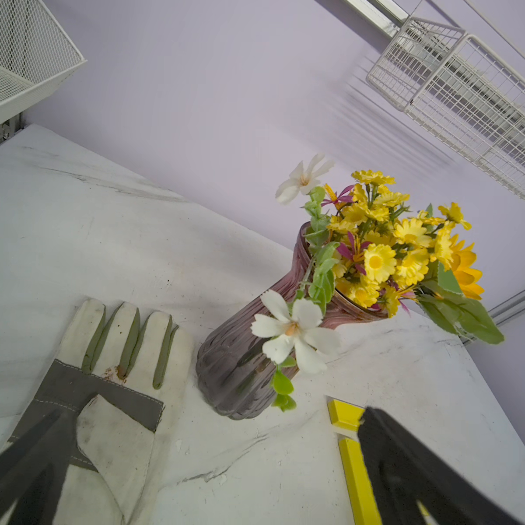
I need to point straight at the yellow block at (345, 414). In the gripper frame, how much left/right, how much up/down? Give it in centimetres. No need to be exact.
The gripper should go 18 centimetres right and 29 centimetres down.

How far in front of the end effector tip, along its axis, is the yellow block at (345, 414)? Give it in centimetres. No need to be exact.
22 centimetres more.

